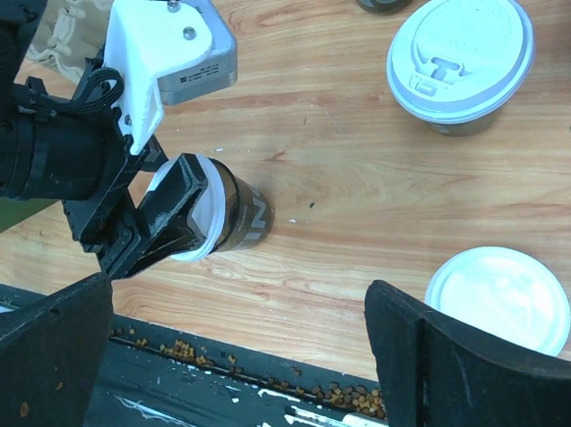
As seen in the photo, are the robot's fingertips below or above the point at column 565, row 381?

above

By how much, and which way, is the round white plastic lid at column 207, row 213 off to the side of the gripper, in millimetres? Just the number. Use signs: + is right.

-30

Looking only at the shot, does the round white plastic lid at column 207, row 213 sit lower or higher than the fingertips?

higher

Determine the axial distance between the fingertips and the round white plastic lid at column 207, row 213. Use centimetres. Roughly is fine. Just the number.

14

